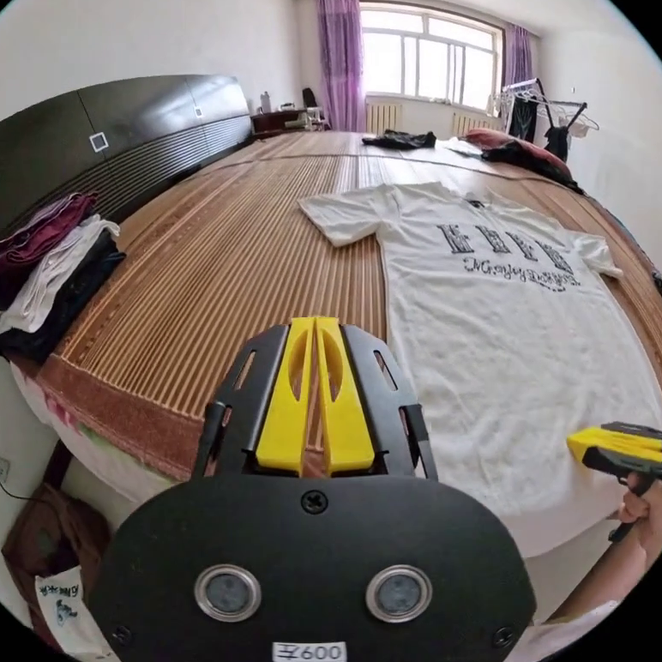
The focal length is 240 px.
1. Now determine: the spot at pixel (403, 263) or the spot at pixel (384, 185), which is farther from the camera?
The farther one is the spot at pixel (384, 185).
2. checking depth order, the spot at pixel (269, 227) or the spot at pixel (404, 341) nearer the camera?
That would be the spot at pixel (404, 341).
3. Quick one: depth of the spot at pixel (195, 360)?
39.7 cm.
4. So how far is the spot at pixel (168, 440) from the spot at pixel (403, 263)?
I'd say 60.4 cm.
5. From this vantage point, how far off is the spot at pixel (168, 440)?
Somewhere near 30.0 cm.
6. What is the distance between the camera and the spot at pixel (239, 135)?
It's 209.6 cm away.
7. Straight-line distance, the spot at pixel (239, 135) to the spot at pixel (404, 341)?
approx 303.1 cm
